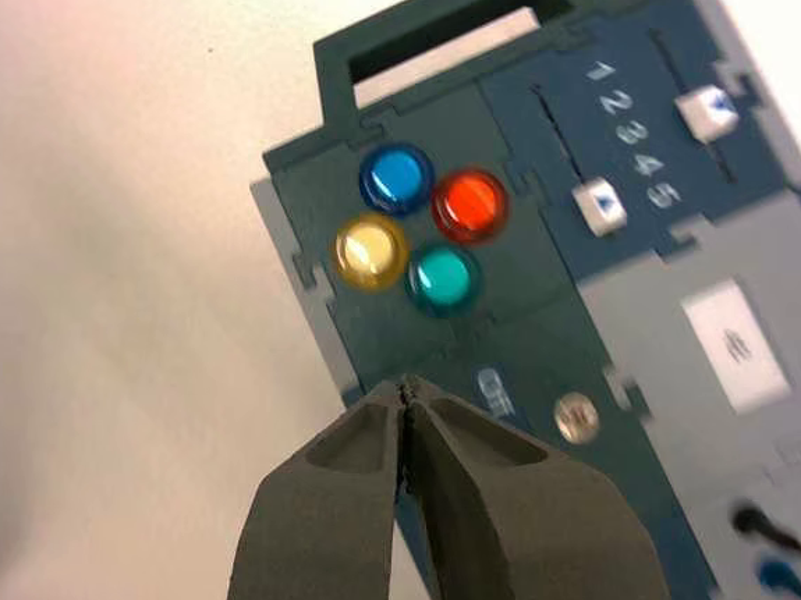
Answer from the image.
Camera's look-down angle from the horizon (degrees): 87 deg
